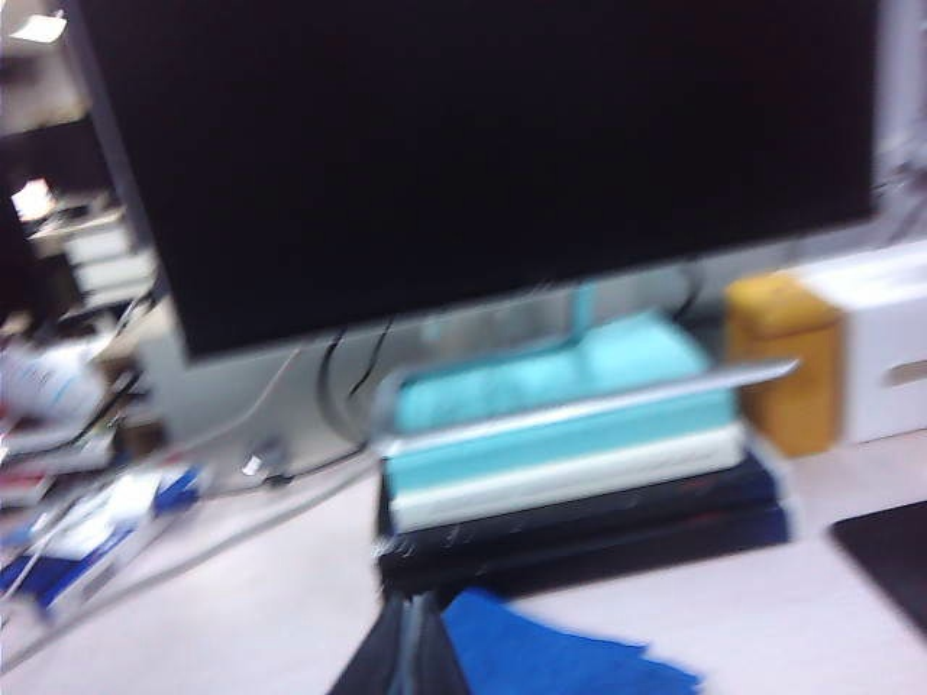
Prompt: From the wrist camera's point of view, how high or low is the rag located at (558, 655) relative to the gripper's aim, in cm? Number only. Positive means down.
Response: +28.5

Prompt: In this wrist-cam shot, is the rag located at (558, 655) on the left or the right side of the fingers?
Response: right

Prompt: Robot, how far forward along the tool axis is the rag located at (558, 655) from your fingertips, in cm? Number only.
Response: 18.1

